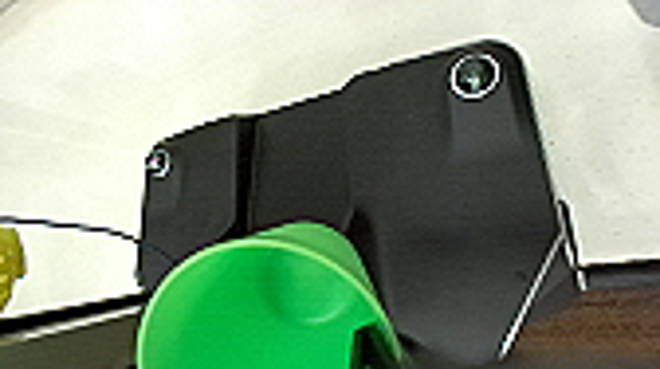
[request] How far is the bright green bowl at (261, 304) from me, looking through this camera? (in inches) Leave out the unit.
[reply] 6.9
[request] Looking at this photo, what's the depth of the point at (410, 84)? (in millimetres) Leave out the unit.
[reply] 456
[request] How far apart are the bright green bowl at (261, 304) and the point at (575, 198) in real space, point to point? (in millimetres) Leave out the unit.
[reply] 618
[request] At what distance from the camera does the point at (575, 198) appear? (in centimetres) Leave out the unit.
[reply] 59.9
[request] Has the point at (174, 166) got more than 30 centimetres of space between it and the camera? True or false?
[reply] True.
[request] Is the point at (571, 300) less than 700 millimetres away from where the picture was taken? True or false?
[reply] True.
